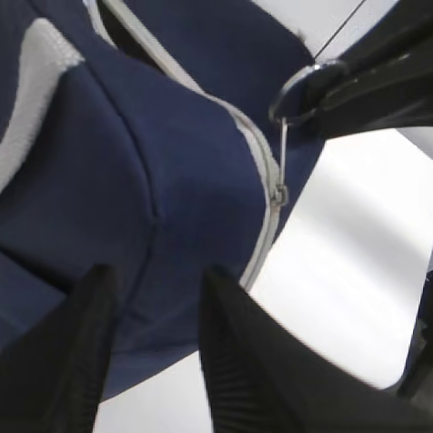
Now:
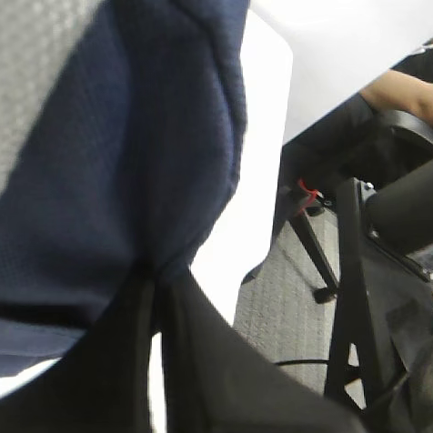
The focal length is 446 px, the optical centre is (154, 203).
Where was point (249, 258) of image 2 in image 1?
[376, 376]
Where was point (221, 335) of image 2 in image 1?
on the gripper
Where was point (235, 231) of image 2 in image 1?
[364, 347]
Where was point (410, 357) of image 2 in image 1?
out of view
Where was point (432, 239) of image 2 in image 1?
out of view
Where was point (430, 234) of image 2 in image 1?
out of view
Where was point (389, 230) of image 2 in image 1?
out of view
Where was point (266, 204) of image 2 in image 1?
[402, 327]
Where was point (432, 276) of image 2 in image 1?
out of view
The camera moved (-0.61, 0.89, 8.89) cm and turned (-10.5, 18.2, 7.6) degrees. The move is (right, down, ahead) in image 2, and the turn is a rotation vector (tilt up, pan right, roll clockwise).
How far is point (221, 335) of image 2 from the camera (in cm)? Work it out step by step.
Same point in image 1: it moves with the camera, so can't triangulate
Estimated depth ~ 8.4 cm
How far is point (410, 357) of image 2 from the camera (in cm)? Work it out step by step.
Same point in image 1: out of view, so can't triangulate
Estimated depth ~ 41.1 cm
